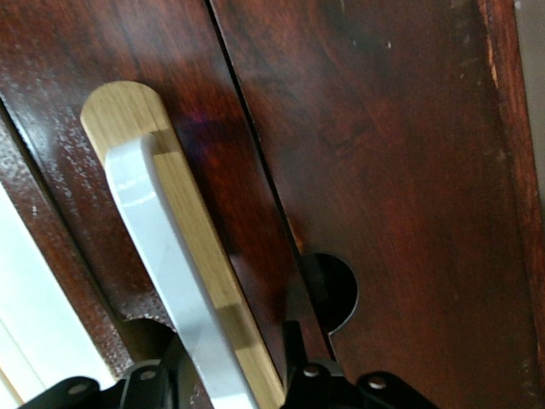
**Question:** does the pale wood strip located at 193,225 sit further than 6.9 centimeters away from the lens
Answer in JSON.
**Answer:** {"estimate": true}

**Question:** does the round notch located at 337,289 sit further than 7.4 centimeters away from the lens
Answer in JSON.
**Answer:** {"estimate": true}

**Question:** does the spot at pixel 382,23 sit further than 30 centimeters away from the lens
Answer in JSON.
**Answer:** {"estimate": false}

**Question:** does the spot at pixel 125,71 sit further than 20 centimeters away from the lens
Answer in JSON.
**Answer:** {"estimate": false}

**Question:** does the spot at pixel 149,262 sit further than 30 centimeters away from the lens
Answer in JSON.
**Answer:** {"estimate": false}

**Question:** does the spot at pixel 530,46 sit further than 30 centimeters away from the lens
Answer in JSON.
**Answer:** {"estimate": false}

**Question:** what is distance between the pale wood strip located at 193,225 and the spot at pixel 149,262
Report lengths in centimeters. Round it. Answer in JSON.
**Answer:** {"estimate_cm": 3}

